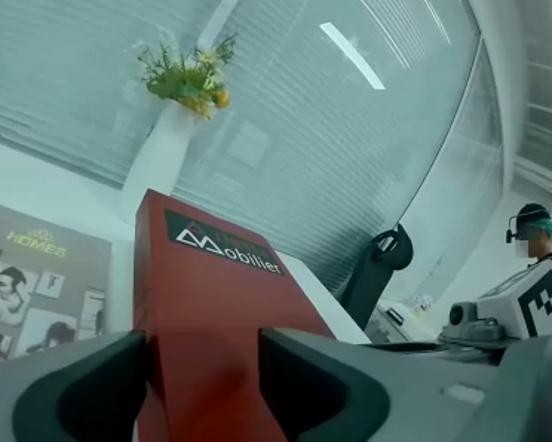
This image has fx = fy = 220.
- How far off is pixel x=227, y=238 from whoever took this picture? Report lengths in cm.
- Close to 18.2 cm.
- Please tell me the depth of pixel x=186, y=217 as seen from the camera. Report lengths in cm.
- I'd say 16.0 cm.
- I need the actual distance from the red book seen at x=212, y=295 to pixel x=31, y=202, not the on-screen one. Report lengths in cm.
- I get 34.8 cm.
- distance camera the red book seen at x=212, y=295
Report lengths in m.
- The depth is 0.128 m.
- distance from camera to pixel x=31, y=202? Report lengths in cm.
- Close to 20.9 cm.
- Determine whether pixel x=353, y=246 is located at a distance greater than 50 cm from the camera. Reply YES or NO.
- YES
